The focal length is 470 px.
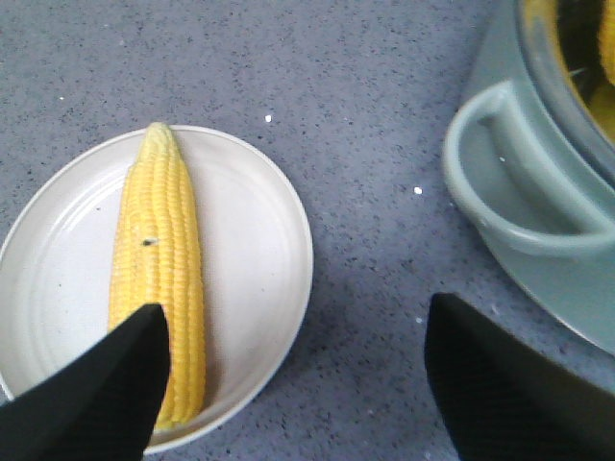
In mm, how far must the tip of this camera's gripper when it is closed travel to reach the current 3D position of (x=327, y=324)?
164

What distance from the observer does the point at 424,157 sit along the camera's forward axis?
1.021ft

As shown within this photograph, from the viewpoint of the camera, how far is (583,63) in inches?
9.47

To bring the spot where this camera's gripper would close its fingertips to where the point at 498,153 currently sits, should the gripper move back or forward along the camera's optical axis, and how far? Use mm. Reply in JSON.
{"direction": "forward", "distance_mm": 73}

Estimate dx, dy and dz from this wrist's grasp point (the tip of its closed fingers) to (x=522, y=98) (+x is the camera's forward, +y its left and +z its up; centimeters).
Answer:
(5.4, -8.3, 7.0)

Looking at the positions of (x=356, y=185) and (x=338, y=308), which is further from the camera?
(x=356, y=185)

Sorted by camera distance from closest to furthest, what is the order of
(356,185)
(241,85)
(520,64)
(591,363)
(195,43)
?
(520,64), (591,363), (356,185), (241,85), (195,43)

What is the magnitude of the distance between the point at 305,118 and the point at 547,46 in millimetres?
183

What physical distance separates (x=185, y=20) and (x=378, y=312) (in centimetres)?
28.3

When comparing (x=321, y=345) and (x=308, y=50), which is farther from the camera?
(x=308, y=50)

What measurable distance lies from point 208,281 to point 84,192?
4.28 inches

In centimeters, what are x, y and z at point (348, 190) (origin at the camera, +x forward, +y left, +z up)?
(31.1, -3.6, 1.2)

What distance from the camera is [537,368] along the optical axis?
0.083m

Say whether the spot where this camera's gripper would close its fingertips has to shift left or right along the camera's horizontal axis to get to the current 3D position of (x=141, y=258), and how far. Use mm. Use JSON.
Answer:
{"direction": "left", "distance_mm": 82}

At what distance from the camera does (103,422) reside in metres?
0.082

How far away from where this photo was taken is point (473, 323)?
0.100m

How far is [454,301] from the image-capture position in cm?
11.2

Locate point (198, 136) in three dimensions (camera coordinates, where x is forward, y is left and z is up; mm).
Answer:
(316, 63, 48)

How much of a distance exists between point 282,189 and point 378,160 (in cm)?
7.0

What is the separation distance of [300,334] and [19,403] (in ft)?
0.707

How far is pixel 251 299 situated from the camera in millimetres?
288

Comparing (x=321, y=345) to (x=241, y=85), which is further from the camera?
(x=241, y=85)

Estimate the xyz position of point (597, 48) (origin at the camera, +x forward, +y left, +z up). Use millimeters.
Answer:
(236, -150, 79)

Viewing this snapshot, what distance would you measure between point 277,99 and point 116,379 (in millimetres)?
285

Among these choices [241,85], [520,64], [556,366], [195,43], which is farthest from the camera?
[195,43]

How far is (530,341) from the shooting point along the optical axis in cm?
25.8

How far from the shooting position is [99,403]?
8.1 centimetres
